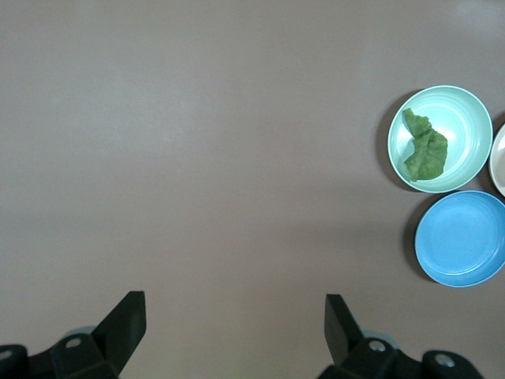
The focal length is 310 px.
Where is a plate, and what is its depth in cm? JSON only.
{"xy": [460, 234], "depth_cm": 61.2}
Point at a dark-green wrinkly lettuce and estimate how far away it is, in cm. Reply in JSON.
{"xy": [424, 163], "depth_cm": 57.4}
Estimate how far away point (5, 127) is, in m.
0.570
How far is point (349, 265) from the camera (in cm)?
62.4
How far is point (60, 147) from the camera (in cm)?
57.8
